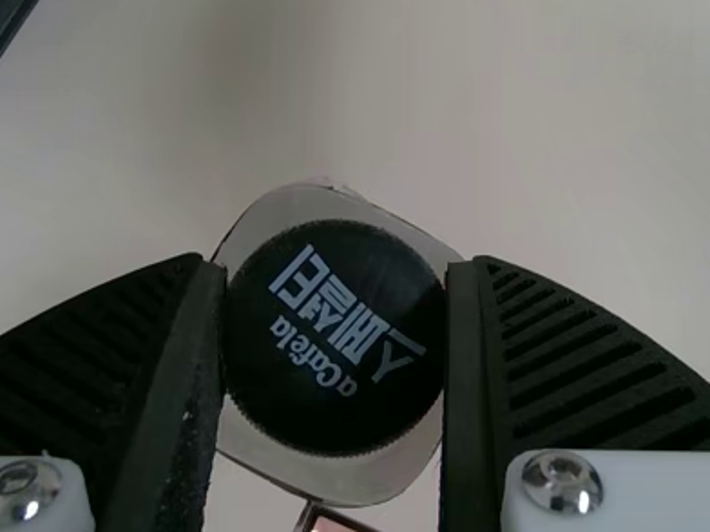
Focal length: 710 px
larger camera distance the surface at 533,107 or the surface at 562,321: surface at 533,107
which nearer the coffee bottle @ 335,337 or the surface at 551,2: coffee bottle @ 335,337
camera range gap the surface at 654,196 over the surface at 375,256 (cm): 23.9
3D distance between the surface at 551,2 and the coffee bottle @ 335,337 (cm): 32.7
